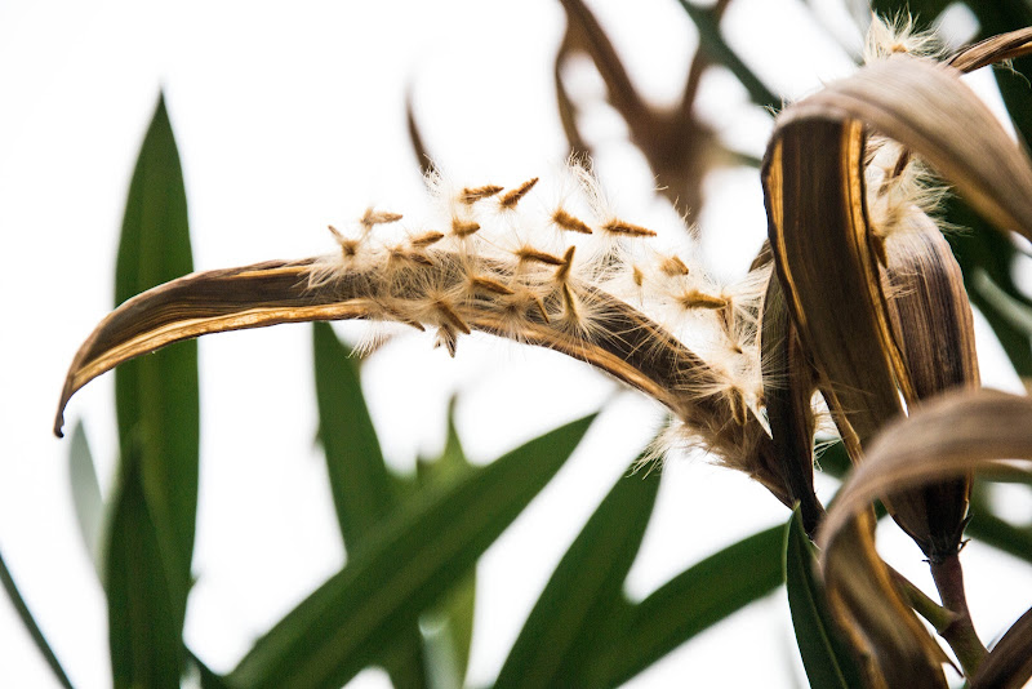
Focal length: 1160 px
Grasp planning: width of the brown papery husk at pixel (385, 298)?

0.4 inches or so.

